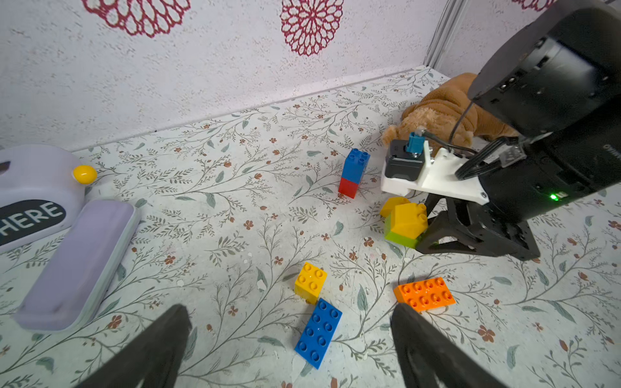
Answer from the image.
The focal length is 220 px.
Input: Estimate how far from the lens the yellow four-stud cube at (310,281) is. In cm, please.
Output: Maybe 27.0 cm.
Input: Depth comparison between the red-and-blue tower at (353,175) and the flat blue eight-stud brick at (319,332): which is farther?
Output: The farther one is the red-and-blue tower.
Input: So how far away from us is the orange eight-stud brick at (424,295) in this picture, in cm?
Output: Maybe 28.4 cm.
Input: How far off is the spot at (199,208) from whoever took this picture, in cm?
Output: It's roughly 38.2 cm from the lens.
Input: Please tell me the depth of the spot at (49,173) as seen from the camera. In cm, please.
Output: That's 32.0 cm.
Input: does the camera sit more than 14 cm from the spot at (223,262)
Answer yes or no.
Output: yes
